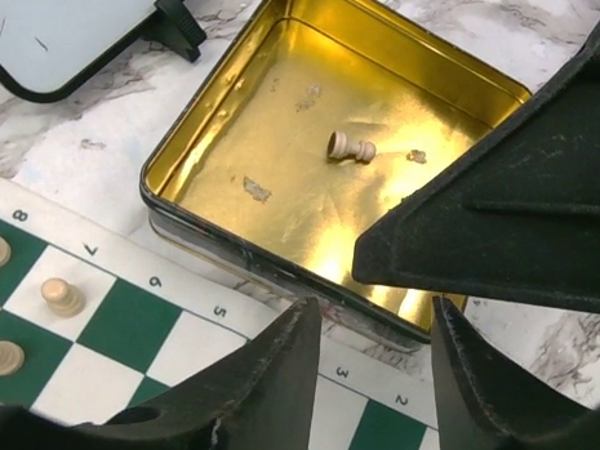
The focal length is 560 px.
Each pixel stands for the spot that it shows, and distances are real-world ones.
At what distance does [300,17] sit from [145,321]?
0.695ft

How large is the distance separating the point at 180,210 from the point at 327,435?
137mm

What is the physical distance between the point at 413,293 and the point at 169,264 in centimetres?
13.6

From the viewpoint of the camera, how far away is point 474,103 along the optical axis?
1.180 ft

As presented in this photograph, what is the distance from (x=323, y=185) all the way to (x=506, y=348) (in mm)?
149

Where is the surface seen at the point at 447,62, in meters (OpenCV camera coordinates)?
(0.092, -0.101, 0.340)

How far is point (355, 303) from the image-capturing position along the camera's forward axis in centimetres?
26.7

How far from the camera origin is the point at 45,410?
282 mm

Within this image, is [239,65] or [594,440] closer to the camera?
[594,440]

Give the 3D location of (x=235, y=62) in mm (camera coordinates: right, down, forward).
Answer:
(-34, -90, 324)

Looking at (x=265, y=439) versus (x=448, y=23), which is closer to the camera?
(x=265, y=439)

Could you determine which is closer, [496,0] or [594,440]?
[594,440]

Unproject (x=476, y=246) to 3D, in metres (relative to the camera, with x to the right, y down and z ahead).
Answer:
(0.044, 0.006, 0.135)

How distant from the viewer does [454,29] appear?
1.318 ft

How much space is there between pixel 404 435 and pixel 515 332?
0.10 meters

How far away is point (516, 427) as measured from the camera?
0.06 metres

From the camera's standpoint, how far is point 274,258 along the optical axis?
26.7cm

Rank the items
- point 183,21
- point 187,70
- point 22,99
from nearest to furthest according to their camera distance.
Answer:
point 22,99, point 183,21, point 187,70

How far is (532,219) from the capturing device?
0.13m

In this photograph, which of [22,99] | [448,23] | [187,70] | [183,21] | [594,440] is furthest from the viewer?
[448,23]

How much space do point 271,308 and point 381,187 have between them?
10.1 cm

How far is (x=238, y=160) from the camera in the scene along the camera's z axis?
337 millimetres

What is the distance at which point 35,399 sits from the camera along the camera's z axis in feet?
0.93
